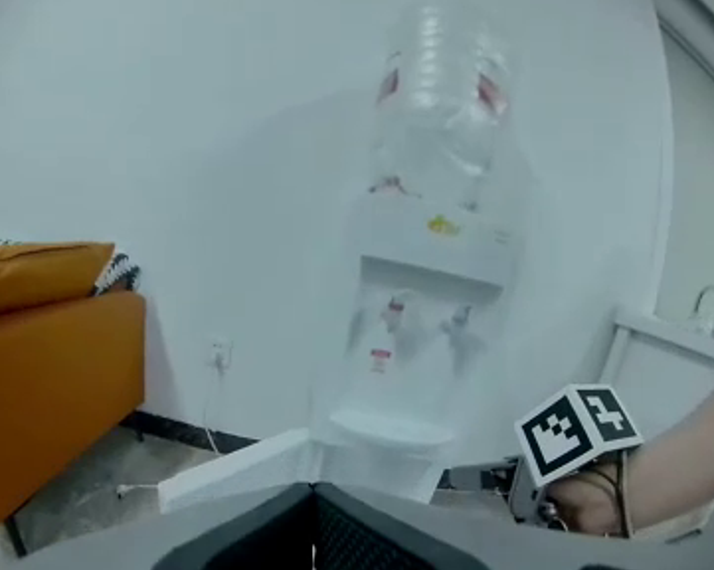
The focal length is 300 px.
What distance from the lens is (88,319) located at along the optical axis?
0.543 metres

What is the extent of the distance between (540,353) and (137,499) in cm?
133.0

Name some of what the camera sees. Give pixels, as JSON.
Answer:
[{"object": "orange sofa", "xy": [10, 369]}, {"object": "white water dispenser", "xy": [422, 327]}]

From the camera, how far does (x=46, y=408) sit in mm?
389

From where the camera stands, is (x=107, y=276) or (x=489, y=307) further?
(x=107, y=276)

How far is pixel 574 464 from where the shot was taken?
0.614 feet

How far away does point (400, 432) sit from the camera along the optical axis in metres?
0.491

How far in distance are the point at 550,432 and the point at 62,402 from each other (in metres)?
0.866

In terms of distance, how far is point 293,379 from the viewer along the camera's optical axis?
84.5 cm

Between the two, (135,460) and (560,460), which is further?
(135,460)

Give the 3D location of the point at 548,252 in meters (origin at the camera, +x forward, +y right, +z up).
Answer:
(0.896, 0.605, 0.118)

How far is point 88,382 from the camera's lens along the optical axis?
535mm

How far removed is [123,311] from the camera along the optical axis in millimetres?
690

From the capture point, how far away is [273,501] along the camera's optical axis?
0.256ft

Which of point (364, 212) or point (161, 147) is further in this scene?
point (161, 147)

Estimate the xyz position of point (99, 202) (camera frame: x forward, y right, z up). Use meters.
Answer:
(0.751, -0.802, 0.301)

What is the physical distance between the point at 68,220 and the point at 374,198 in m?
1.026

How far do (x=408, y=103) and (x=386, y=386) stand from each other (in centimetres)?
51.8
